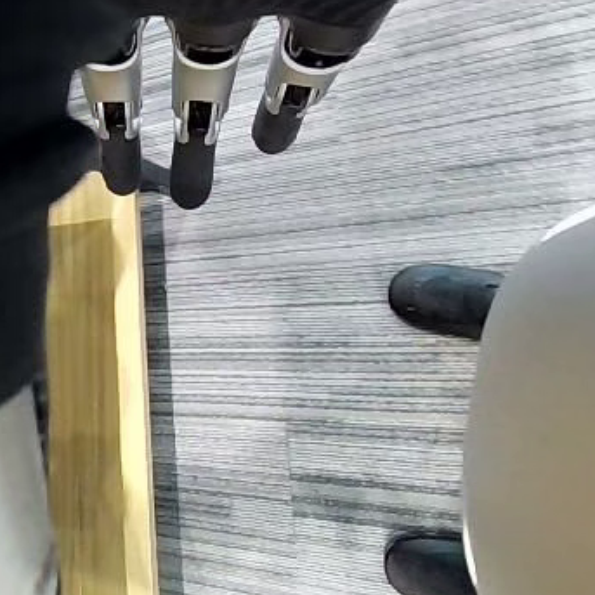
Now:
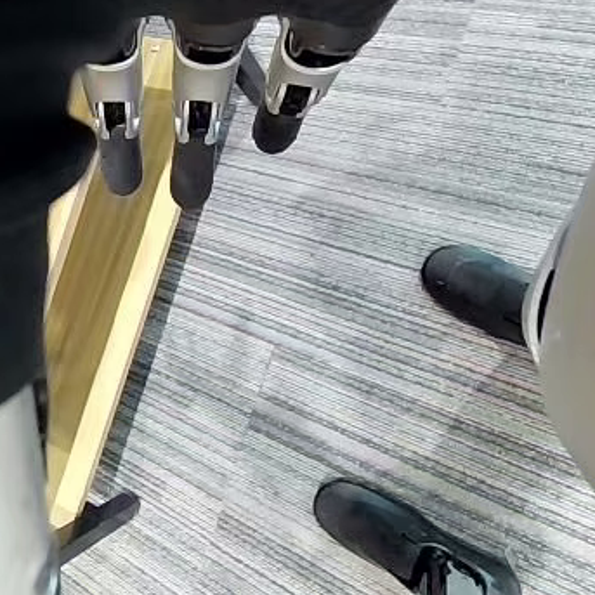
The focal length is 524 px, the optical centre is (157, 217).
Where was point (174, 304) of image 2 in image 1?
[175, 414]
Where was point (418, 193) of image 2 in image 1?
[355, 228]
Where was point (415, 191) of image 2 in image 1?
[352, 227]
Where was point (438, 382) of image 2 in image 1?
[451, 403]
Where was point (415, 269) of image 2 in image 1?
[383, 301]
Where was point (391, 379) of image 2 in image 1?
[406, 416]
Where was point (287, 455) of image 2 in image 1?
[341, 530]
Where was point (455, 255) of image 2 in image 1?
[413, 277]
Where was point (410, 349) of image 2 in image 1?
[411, 380]
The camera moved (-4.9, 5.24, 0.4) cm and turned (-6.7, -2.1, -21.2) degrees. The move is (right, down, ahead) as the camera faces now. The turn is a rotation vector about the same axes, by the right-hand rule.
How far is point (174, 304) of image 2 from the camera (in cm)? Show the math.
In image 1: (175, 414)
Lens distortion: small
Without the rotation = (175, 414) rotated by (6.7, 2.1, 21.2) degrees = (134, 345)
Parallax in y = 345 - 304 = 41 px
Pixels from centre = 345 - 217 = 128 px
Depth = (focal length × move down - pixels from centre × move ahead) / parallax = (524 × 5.24 - 128 × 0.4) / 41 = (2745.76 - 51.2) / 41 = 2694.56 / 41 = 65.7 cm
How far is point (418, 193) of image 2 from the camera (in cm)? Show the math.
In image 1: (355, 228)
Lens distortion: small
Without the rotation = (355, 228) rotated by (6.7, 2.1, 21.2) degrees = (370, 243)
Parallax in y = 243 - 193 = 50 px
Pixels from centre = 243 - 217 = 26 px
Depth = (focal length × move down - pixels from centre × move ahead) / parallax = (524 × 5.24 - 26 × 0.4) / 50 = (2745.76 - 10.4) / 50 = 2735.36 / 50 = 54.7 cm
